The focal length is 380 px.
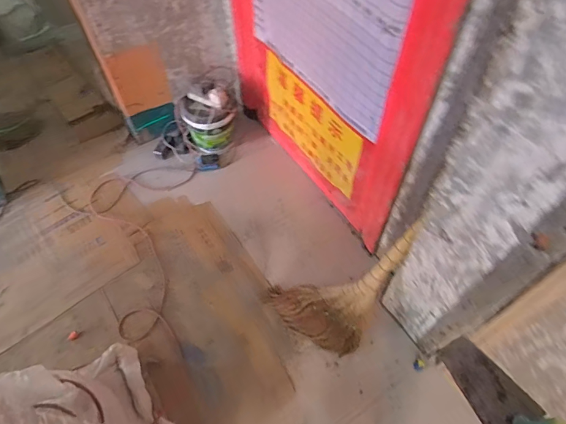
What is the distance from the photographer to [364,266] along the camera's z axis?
4.983 feet

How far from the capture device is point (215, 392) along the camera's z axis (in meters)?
1.304

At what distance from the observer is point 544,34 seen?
55.1cm

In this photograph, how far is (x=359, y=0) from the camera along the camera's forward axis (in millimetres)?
964

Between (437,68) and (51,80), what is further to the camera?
(51,80)

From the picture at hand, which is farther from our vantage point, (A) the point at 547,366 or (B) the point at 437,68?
(A) the point at 547,366

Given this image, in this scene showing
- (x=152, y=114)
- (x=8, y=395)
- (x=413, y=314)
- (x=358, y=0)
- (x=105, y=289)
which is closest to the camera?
(x=8, y=395)

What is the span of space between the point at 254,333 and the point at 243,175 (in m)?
0.708

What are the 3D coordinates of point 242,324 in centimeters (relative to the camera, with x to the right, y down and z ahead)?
(-14.7, 41.2, 140.5)

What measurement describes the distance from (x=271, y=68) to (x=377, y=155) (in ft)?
2.046

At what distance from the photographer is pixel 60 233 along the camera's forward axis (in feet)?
5.294

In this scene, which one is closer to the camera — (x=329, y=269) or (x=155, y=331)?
(x=155, y=331)

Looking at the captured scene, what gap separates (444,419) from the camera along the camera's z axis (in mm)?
1209

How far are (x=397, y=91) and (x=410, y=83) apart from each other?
5.2cm

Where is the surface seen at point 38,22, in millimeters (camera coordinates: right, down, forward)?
(-1367, -1061, 2146)

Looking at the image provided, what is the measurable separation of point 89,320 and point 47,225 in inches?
19.53

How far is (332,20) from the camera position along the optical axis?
109.3 centimetres

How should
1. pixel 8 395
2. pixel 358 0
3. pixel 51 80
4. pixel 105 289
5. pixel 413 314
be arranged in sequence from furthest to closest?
pixel 51 80 → pixel 105 289 → pixel 413 314 → pixel 358 0 → pixel 8 395

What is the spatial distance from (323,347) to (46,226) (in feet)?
4.113

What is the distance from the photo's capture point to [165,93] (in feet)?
5.637

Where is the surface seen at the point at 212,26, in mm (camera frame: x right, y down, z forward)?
(-305, -803, 1655)

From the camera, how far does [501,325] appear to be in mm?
1095

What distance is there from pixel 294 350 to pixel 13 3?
2257 mm
